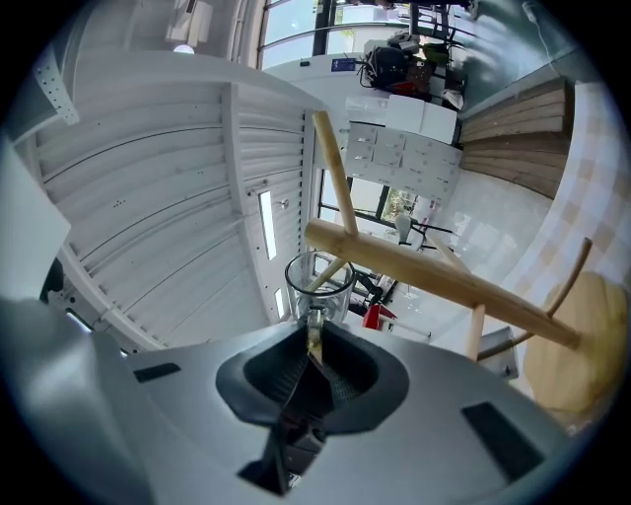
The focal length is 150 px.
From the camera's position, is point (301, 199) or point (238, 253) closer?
point (238, 253)

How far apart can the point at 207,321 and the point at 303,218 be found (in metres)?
3.06

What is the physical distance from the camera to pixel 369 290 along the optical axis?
398.8cm

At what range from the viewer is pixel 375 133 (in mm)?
1873

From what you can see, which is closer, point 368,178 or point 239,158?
point 239,158

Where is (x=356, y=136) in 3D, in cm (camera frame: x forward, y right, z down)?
(202.5, 68.8, -183.2)

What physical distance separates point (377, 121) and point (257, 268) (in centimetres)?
312.8

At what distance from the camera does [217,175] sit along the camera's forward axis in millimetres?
1535

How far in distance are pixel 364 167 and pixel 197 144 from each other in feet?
7.77

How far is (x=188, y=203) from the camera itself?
1.34m

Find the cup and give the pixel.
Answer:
(320,281)

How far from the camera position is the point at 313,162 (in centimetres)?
299.8

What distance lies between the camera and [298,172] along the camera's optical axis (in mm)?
3021

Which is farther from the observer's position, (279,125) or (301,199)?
(301,199)

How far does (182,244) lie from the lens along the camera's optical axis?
141.8 centimetres

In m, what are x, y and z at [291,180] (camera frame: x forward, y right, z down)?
(2.930, -0.472, -1.436)

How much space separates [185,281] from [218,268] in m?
0.52

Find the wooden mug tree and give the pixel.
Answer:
(435, 275)

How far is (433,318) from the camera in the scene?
5.139ft
